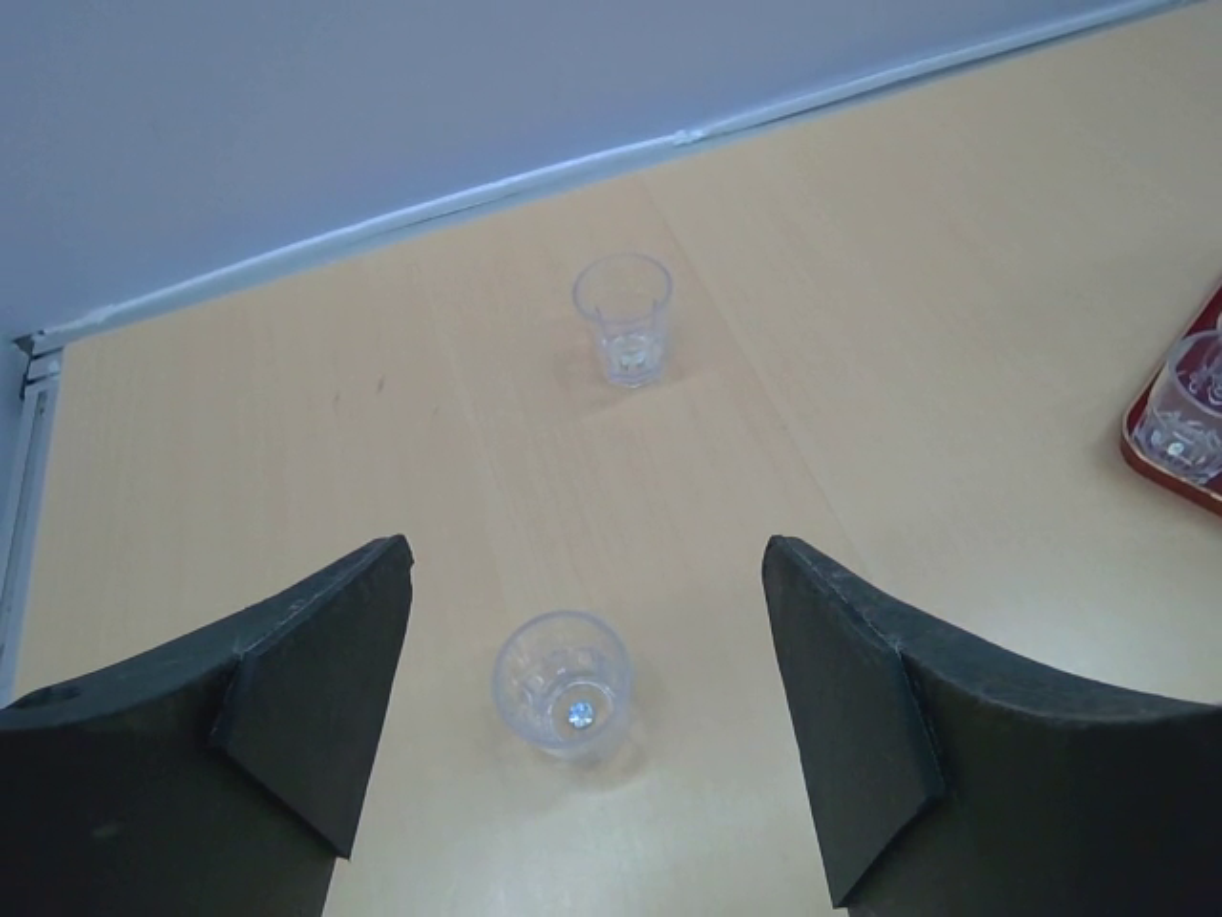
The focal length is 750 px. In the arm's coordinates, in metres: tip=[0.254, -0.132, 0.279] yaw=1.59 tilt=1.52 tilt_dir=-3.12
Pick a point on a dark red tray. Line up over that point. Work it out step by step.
Dark red tray: pixel (1142, 469)
Where the gripper would land: (667, 825)
Error right in the picture: about 0.287 m
Error up in the picture: about 0.179 m
Picture right, in the arm's axes = (cos(yaw), sin(yaw)) = (cos(1.59), sin(1.59)) = (-0.019, 1.000)
Picture up, in the arm's axes = (-sin(yaw), cos(yaw)) = (-1.000, -0.019)
Move = error right * picture right + error up * picture up = 0.287 * (-0.019, 1.000) + 0.179 * (-1.000, -0.019) = (-0.184, 0.284) m
Target = tip + move = (0.254, -0.132) + (-0.184, 0.284) = (0.070, 0.152) m
Length of the move = sqrt((-0.184)^2 + 0.284^2) = 0.338 m
Lined up already (within 0.02 m)? 0.338 >= 0.02, so no
